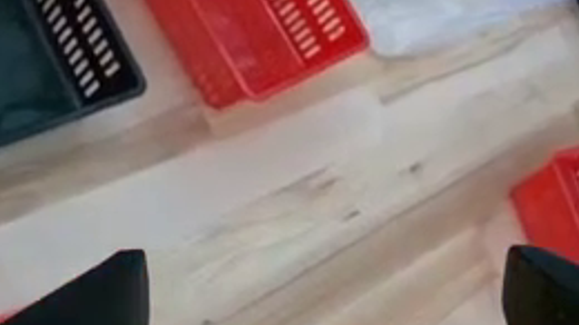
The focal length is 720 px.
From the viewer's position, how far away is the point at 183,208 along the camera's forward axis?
433 mm

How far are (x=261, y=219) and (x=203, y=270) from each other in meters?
0.06

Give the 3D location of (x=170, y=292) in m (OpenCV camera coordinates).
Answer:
(-0.069, 0.075, 0.411)

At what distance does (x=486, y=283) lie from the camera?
554 mm

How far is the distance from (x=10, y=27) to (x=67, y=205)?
0.356 feet

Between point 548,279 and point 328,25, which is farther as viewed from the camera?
point 328,25

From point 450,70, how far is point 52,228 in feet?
1.20

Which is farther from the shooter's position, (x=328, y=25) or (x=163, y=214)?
(x=328, y=25)

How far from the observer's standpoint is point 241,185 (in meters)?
0.46

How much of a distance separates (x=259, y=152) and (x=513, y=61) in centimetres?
30.4

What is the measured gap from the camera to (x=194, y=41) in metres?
0.44

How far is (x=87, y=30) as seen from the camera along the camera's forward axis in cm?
39.3

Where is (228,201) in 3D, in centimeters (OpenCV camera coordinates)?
(-3.9, 2.4, 45.1)

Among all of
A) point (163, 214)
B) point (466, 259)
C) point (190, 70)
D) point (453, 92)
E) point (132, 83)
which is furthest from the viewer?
point (453, 92)

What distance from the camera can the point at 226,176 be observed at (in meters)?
0.46

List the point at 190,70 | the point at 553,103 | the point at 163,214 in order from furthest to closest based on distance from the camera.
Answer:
the point at 553,103, the point at 190,70, the point at 163,214

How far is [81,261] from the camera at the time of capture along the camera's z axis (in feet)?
1.27

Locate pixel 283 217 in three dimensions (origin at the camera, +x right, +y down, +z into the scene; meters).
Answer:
(-0.004, 0.035, 0.470)

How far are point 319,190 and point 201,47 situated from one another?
0.13m

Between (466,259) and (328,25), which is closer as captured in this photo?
(328,25)

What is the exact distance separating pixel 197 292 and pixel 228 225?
0.05 meters

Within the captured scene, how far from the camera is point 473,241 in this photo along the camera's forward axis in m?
0.56

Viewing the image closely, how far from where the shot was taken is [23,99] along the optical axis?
15.63 inches
